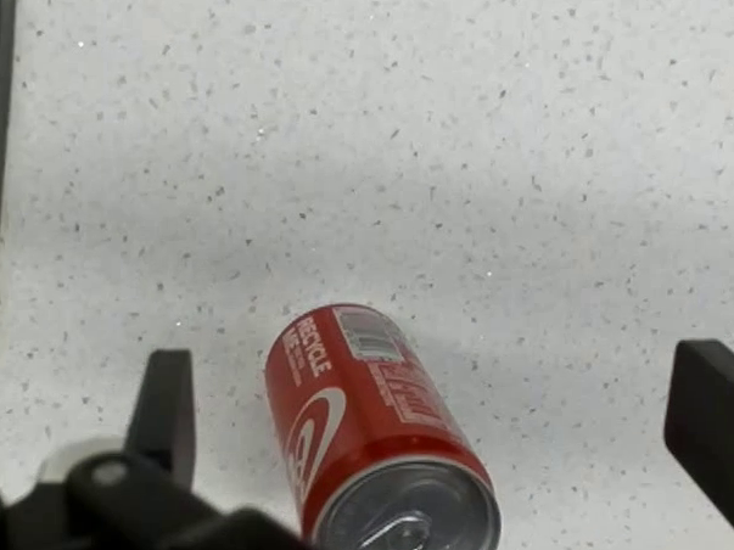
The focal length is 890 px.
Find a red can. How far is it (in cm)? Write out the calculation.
Location: (360, 399)
Opposite edges: (288, 468), (455, 423)
Span in pixels = sqrt((455 - 288)^2 + (468 - 423)^2) = 173 px
Real span ≈ 5.1 cm
Depth = focal length * real span / span in pixels = 890 * 5.1 / 173 = 26.2 cm
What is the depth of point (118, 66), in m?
0.29
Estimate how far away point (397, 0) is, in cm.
29.4
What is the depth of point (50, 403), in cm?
33.1
